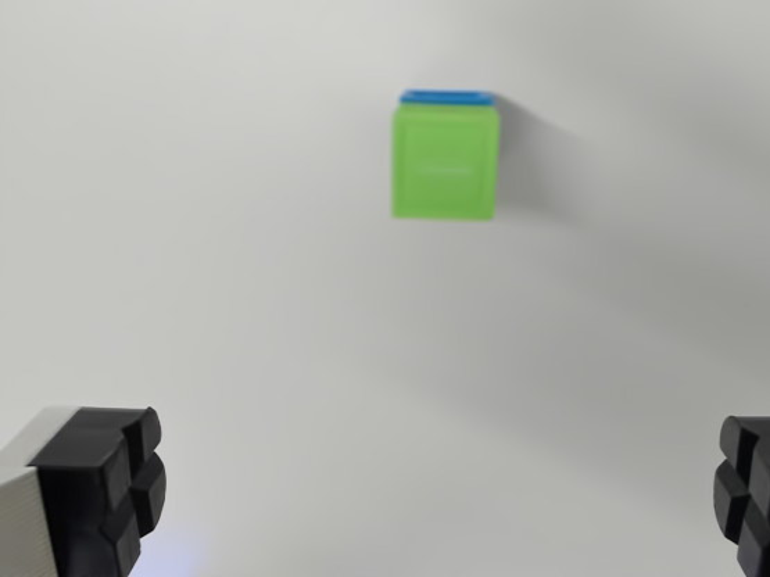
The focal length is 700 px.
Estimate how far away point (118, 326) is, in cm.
49.8
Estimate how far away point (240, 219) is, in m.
0.48
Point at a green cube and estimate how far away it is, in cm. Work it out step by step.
Location: (446, 129)
Edges: (394, 155), (497, 155)
Size in the image = 497 - 394 = 103 px
Physical size: about 5.2 cm
Distance from the camera = focal length * physical size / size in the image = 700 * 5.2 / 103 = 35.3 cm
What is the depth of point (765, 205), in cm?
47.5
